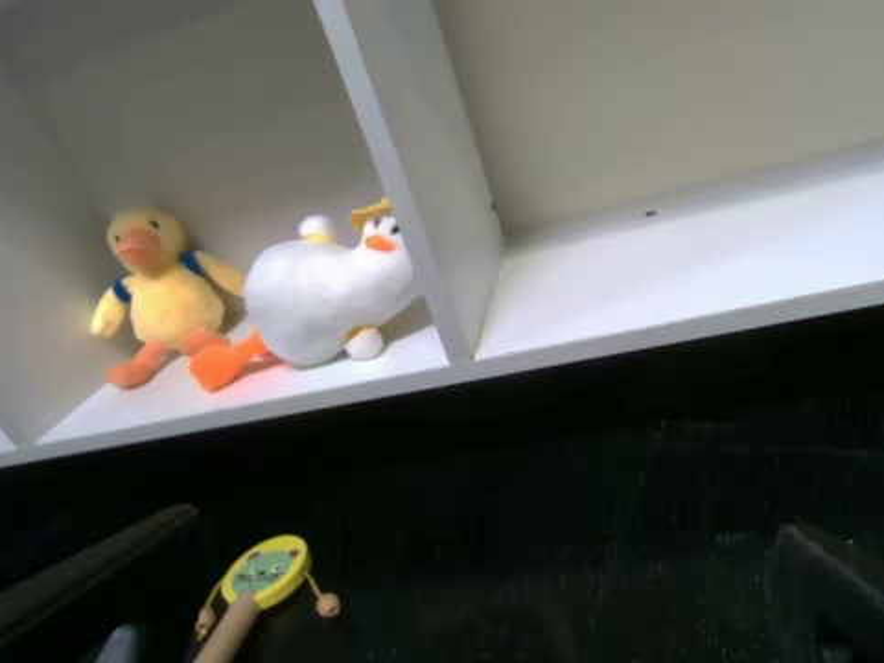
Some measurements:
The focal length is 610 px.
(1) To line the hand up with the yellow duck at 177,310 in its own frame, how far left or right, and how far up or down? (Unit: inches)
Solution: The gripper should go 9.5 inches to the left and 4.7 inches down.
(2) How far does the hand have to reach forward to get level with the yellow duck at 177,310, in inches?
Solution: Approximately 12.7 inches.
